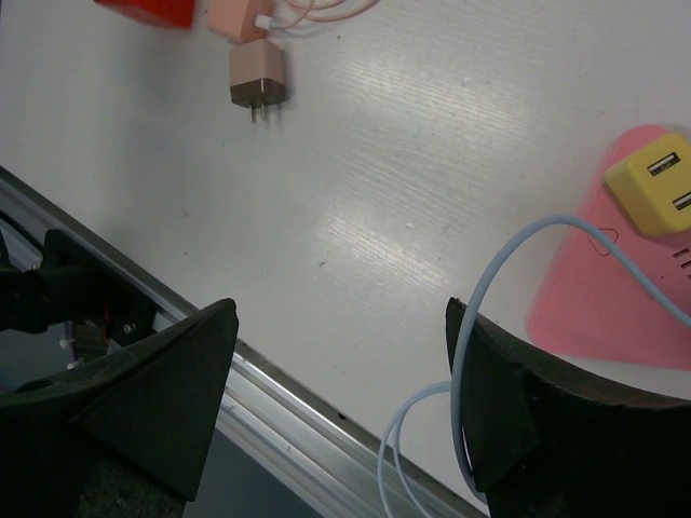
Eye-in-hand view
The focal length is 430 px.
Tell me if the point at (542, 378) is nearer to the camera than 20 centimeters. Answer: Yes.
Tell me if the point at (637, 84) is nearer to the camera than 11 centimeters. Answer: No.
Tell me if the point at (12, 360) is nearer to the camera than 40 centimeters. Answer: No.
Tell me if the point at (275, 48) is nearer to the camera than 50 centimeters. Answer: Yes.
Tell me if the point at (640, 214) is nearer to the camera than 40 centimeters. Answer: Yes.
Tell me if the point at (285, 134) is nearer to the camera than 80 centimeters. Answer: Yes.
